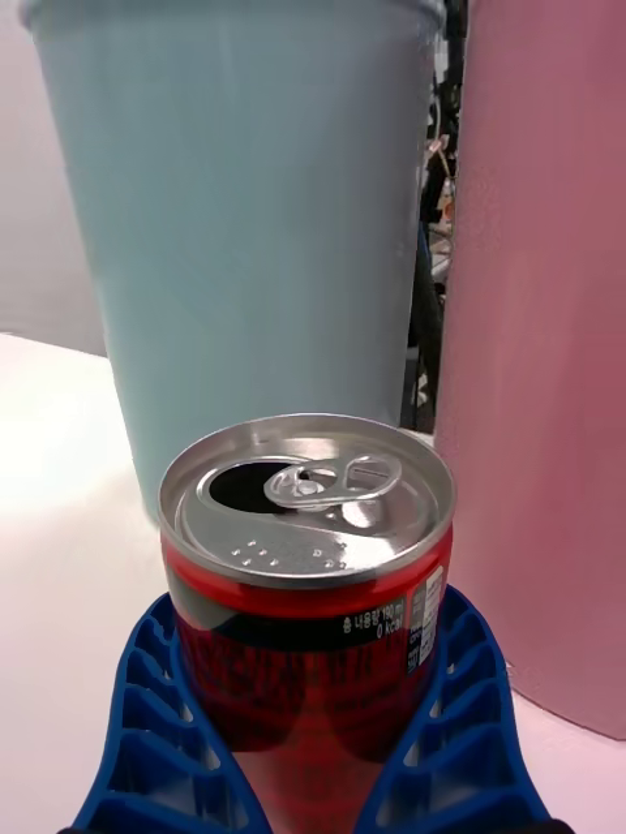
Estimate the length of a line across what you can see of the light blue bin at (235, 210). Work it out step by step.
Actual span ≈ 13.4 cm
Edge pixels: (89, 258), (416, 176)
Span in pixels = sqrt((416 - 89)^2 + (258 - 176)^2) = 337 px
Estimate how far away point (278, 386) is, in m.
0.203
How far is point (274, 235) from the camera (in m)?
0.175
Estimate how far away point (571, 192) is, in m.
0.115
